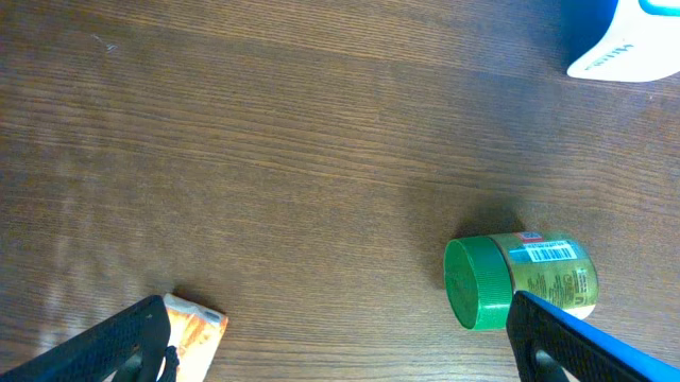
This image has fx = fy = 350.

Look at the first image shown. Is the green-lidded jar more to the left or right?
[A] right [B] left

[A]

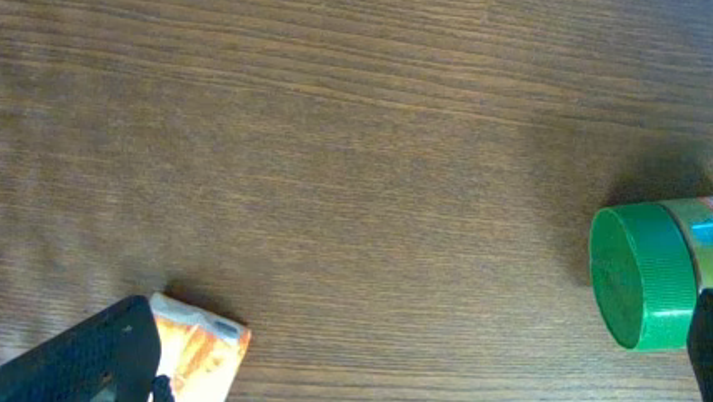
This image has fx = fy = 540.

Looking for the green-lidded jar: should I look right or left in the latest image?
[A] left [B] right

[B]

